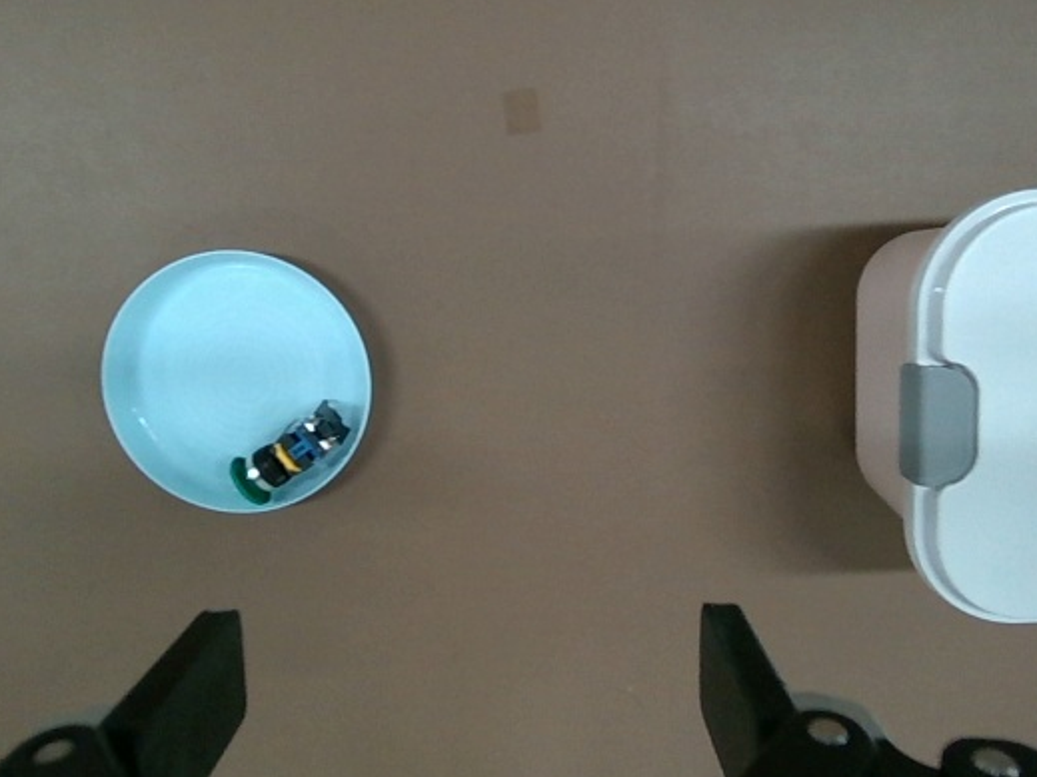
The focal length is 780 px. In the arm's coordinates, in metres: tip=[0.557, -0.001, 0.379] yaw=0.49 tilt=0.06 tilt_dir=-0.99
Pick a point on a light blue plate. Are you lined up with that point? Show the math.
Light blue plate: pixel (228, 348)
Going straight down, the gripper lands at: (508, 335)
Offset right in the image ~ -0.197 m
Offset up in the image ~ -0.004 m
Image right, in the arm's axes = (cos(yaw), sin(yaw)) = (cos(0.49), sin(0.49)) = (0.882, 0.471)
Image up, in the arm's axes = (-sin(yaw), cos(yaw)) = (-0.471, 0.882)
Move = offset right * image right + offset up * image up = -0.197 * (0.882, 0.471) + (-0.004) * (-0.471, 0.882) = (-0.172, -0.096) m
Target = tip + move = (0.557, -0.001) + (-0.172, -0.096) = (0.385, -0.097) m
Distance to move = sqrt((-0.172)**2 + (-0.096)**2) = 0.197 m
Lined up (within 0.02 m)? 0.197 >= 0.02, so no
